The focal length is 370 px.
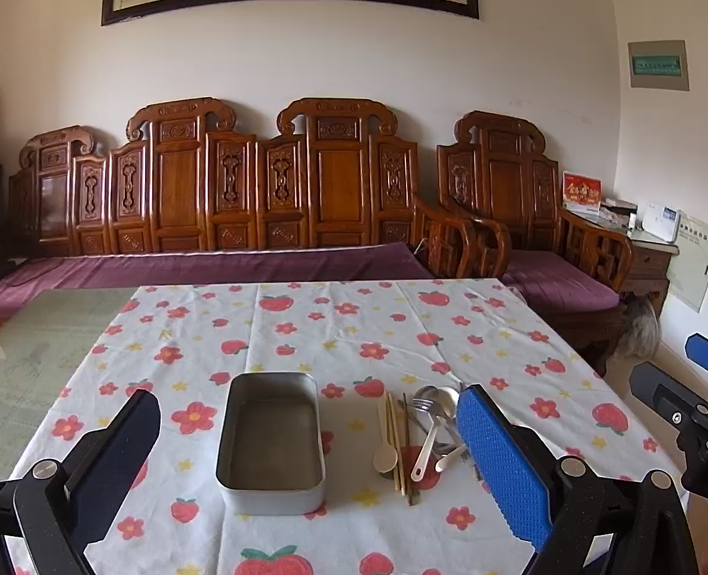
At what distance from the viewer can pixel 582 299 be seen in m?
1.168

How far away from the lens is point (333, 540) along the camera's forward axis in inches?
13.08

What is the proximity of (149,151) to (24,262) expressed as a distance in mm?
860

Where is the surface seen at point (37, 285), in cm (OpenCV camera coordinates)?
(-124.1, -0.7, 105.6)

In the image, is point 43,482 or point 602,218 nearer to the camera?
point 43,482

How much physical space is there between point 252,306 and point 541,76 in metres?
1.830

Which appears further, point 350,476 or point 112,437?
point 350,476

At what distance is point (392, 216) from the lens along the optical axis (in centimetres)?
158.3

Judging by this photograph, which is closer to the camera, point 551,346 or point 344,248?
point 551,346

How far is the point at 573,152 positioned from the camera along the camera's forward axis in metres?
1.684

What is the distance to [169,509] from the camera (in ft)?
1.098

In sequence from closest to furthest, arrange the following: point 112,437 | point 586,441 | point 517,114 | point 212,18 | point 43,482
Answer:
point 43,482 < point 112,437 < point 586,441 < point 212,18 < point 517,114

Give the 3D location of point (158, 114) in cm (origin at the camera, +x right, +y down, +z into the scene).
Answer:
(-84.2, -77.6, 132.6)

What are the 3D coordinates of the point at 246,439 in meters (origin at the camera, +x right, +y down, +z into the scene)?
(-0.143, 0.210, 0.460)

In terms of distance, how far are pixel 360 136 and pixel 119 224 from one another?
115.6cm

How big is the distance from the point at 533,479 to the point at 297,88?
1.656 metres

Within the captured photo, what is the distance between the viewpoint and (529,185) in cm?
163.9

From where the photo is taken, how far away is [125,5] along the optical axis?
3.542 feet

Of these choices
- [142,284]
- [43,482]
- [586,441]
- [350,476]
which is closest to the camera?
[43,482]

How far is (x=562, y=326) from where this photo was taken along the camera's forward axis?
3.823ft

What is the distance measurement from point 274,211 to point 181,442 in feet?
3.950

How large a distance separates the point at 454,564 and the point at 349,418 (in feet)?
0.880

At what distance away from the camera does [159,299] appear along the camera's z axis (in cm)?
81.2
